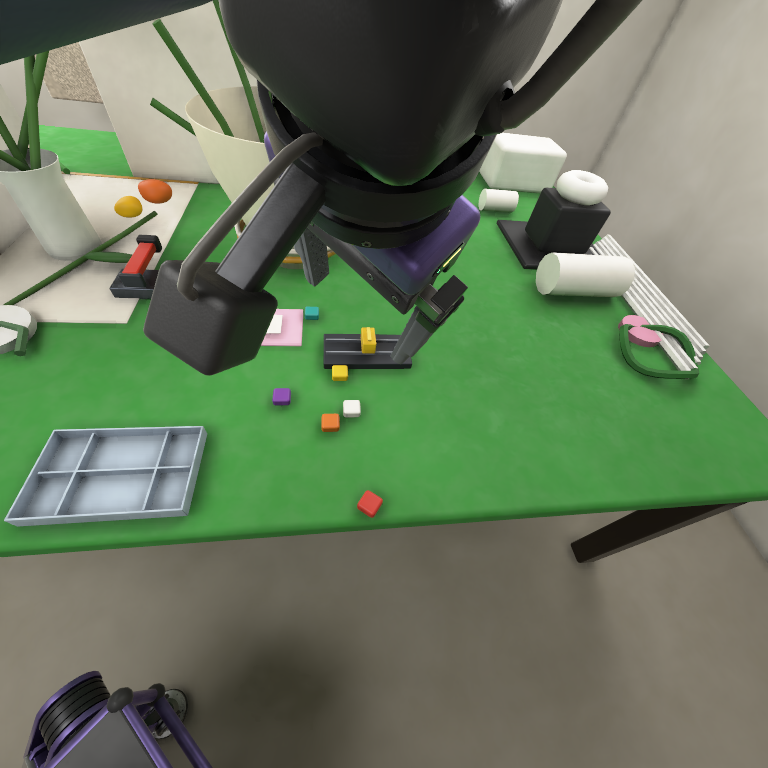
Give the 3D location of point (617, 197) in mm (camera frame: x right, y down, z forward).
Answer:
(1354, -1082, 2021)

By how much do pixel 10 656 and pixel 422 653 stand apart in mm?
1125

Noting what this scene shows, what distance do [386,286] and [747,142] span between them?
2.124 m

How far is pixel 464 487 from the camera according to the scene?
59.6cm

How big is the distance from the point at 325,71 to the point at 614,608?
5.227ft

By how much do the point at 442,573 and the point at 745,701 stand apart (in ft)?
3.175

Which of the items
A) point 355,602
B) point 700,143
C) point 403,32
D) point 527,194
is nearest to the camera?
point 403,32

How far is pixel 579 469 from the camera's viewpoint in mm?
644

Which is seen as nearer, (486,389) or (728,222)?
(486,389)

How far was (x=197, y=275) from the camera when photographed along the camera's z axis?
0.089 metres

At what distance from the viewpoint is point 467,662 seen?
1042 millimetres

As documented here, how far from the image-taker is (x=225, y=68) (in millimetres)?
941

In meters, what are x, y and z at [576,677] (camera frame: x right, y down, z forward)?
(0.580, 0.885, 1.051)

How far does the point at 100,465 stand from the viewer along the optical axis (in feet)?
1.780

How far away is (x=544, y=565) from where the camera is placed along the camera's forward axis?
48.82 inches

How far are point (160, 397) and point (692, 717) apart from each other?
1.670 metres

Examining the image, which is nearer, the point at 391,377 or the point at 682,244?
the point at 391,377

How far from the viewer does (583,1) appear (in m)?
1.607

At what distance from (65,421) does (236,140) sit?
561 millimetres

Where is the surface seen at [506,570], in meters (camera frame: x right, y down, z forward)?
(0.427, 0.650, 1.215)

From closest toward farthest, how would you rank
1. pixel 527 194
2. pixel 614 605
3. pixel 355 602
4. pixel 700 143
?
pixel 355 602, pixel 614 605, pixel 527 194, pixel 700 143

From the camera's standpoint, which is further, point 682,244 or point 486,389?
point 682,244

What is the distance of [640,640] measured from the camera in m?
1.131
